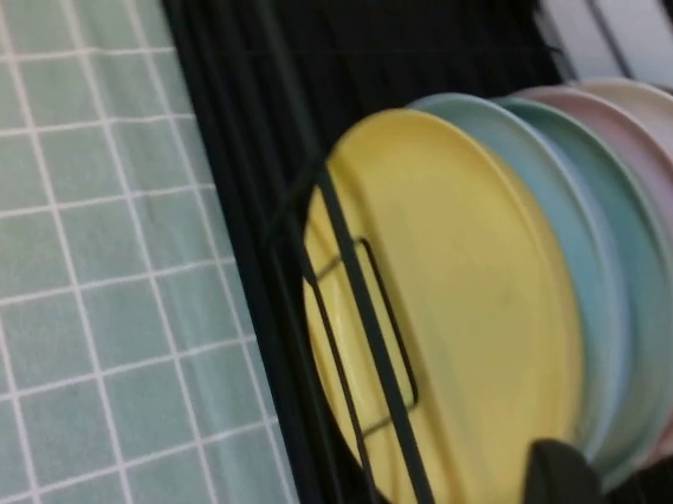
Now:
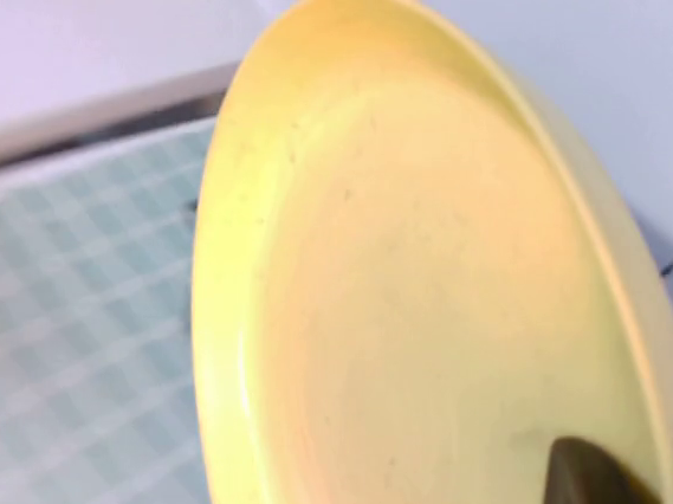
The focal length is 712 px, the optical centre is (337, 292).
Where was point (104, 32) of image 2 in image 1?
out of view
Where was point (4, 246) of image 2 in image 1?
out of view
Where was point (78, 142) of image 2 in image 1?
out of view
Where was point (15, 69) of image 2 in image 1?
out of view
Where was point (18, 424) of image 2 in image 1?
out of view
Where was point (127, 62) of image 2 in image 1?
out of view
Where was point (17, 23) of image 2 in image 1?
out of view
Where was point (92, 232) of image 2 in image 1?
out of view
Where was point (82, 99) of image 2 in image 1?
out of view
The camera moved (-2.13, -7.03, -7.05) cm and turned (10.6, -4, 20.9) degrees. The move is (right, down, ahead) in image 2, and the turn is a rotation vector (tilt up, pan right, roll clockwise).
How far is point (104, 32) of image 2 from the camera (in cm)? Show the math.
Match in image 1: out of view, so can't triangulate
Depth by eye ≈ 73.2 cm
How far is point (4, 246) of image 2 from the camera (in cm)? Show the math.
Match in image 1: out of view, so can't triangulate
Depth by eye ≈ 60.6 cm
